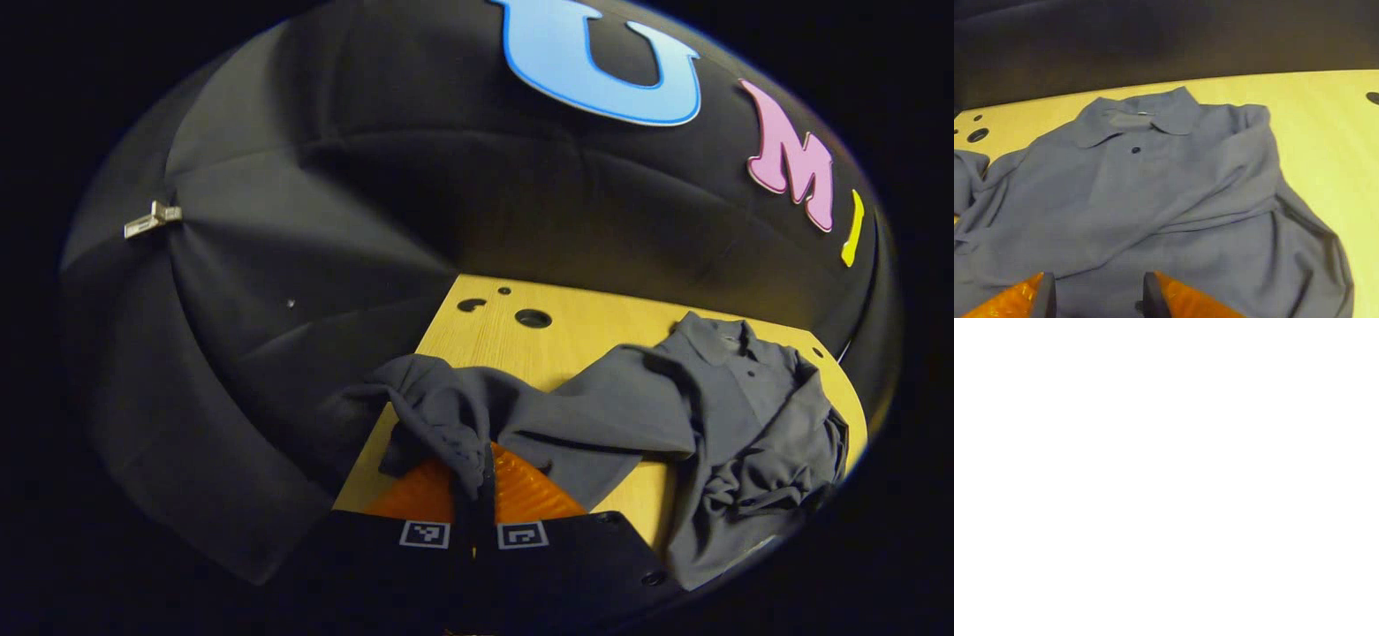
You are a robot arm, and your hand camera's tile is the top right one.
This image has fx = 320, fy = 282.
* **measured distance the spot at [1175, 103] to the grey shirt near [1140, 206]:** 0.265 m
* **Distance (the spot at [1082, 202], the spot at [1158, 128]):** 0.201 m
* **the spot at [1016, 77] ↔ the spot at [1165, 154] distance:** 0.359 m
* **greater camera distance (the spot at [1251, 167], the spot at [1165, 154]):** The spot at [1165, 154]
* **farther item, the spot at [1158, 128] vs the spot at [1082, 202]:** The spot at [1158, 128]
* **more distant of the grey shirt near [1140, 206] / the spot at [1001, 49]:** The spot at [1001, 49]
